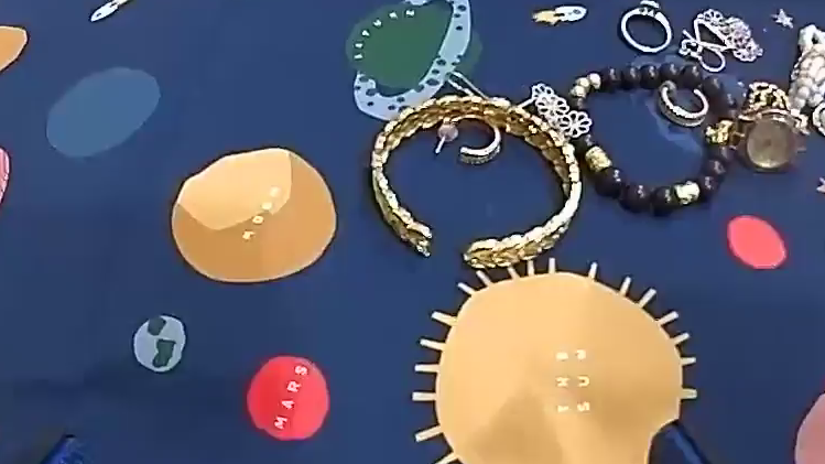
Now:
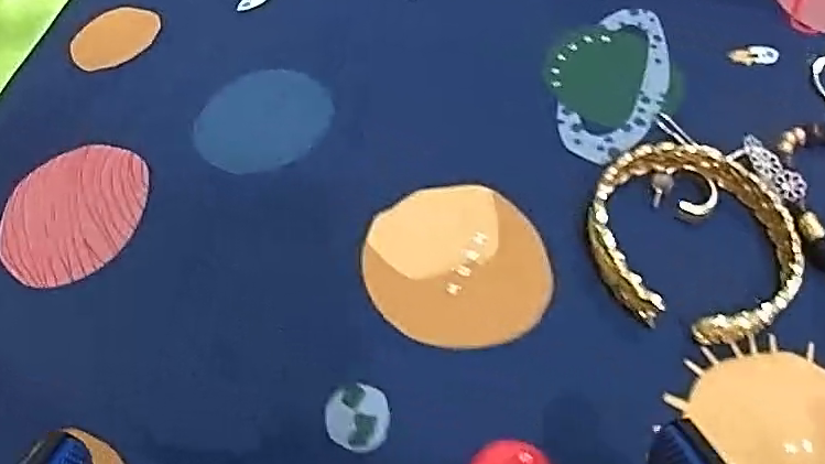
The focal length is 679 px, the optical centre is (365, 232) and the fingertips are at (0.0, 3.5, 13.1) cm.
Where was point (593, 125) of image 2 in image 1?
[387, 88]
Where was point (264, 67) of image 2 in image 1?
[108, 67]
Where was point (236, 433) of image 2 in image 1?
[63, 364]
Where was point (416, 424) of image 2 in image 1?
[208, 346]
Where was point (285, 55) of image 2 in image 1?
[126, 55]
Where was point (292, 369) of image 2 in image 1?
[110, 309]
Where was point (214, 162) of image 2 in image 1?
[60, 149]
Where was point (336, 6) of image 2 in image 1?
[172, 9]
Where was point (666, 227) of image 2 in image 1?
[448, 170]
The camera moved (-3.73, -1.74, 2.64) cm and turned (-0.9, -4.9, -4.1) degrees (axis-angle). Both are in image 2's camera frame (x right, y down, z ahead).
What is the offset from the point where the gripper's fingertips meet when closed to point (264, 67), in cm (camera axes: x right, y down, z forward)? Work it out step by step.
Match in image 1: (108, 67)
Lens distortion: too large to triangulate
Depth: about 20.9 cm
Right of the camera: about -3.2 cm
Down from the camera: about -5.2 cm
Offset = (right, down, depth) - fingertips = (-3.2, -5.2, 20.9) - (0.0, 3.5, 13.1) = (-3.2, -8.7, 7.8) cm
Between the fingers? no
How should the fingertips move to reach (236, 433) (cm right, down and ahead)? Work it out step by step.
Match in image 1: (63, 364)
Lens distortion: too large to triangulate
Depth: about 14.1 cm
Right of the camera: about -2.8 cm
Down from the camera: about 4.4 cm
Offset = (right, down, depth) - fingertips = (-2.8, 4.4, 14.1) - (0.0, 3.5, 13.1) = (-2.8, 0.9, 1.0) cm
Between the fingers? maybe
